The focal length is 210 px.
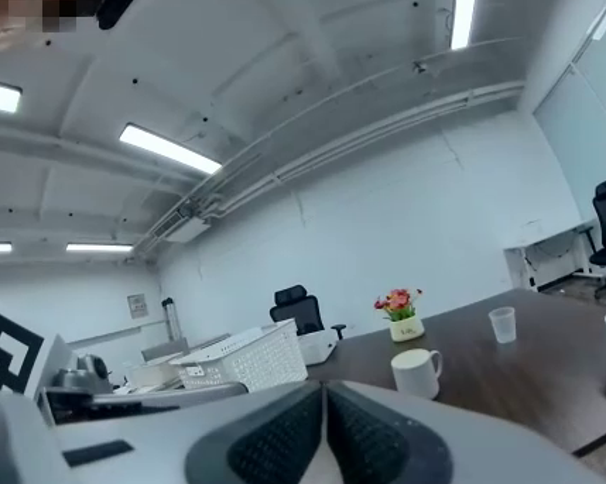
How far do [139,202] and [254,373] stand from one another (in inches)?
166.35

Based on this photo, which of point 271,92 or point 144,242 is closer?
point 271,92

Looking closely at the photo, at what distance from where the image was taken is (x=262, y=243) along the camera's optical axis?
370.8cm

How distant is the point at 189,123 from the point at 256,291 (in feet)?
9.19

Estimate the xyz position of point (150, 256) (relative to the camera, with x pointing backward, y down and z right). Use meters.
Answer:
(-5.035, 0.253, -4.006)

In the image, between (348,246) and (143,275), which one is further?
(143,275)

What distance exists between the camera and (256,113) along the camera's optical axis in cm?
303.7

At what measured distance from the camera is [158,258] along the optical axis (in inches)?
205.54

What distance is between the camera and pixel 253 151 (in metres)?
3.39

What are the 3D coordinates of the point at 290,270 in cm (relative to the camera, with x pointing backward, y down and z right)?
(-341.3, 45.2, -20.8)

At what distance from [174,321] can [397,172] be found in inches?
221.42

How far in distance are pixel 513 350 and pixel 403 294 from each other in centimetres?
39.3

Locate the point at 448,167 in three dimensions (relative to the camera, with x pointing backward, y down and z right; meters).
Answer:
(-2.526, -1.099, 1.957)

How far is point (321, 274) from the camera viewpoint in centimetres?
317.9

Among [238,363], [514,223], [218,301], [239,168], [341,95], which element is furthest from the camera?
[218,301]

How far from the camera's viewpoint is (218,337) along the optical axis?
146.35 inches

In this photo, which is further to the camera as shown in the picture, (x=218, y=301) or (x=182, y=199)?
(x=218, y=301)

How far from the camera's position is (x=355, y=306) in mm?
2907

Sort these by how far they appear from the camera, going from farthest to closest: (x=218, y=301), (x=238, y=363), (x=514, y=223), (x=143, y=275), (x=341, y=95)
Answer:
(x=143, y=275) > (x=218, y=301) > (x=341, y=95) > (x=514, y=223) > (x=238, y=363)

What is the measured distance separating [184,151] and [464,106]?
133.74 inches

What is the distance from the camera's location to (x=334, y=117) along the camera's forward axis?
314.1cm

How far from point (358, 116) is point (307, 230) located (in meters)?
1.92

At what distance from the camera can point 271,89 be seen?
2.72 metres
